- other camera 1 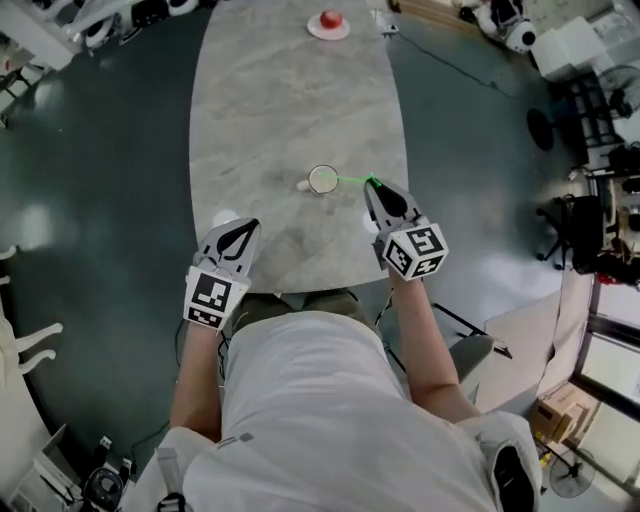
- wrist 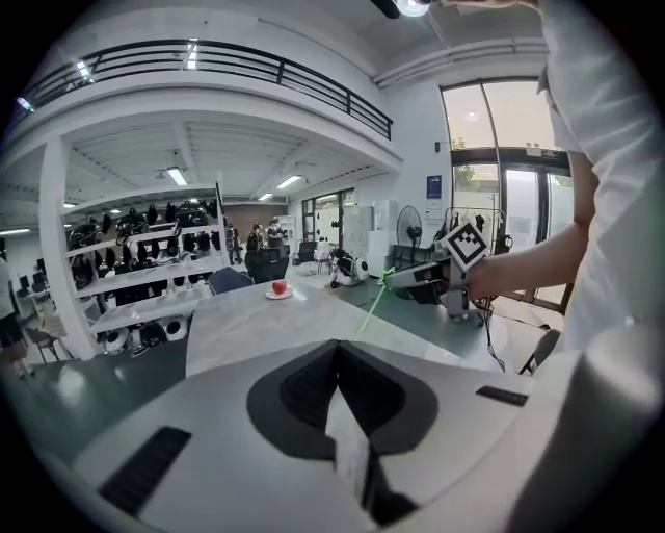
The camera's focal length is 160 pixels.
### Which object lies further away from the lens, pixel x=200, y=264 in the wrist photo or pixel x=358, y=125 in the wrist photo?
Pixel x=358, y=125 in the wrist photo lies farther out.

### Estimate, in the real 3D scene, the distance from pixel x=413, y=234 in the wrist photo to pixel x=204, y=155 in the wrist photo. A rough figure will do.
Close to 4.1 m.

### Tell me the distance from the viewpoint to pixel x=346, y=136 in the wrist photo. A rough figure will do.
Pixel x=346, y=136 in the wrist photo sits about 2.0 m away.

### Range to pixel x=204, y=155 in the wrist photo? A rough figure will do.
It's roughly 2.1 m from the lens.

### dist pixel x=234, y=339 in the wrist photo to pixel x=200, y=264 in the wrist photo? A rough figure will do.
1.5 m

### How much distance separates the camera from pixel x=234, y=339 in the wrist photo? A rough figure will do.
Looks like 0.5 m.

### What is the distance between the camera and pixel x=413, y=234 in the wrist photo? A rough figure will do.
Pixel x=413, y=234 in the wrist photo sits about 2.3 m away.

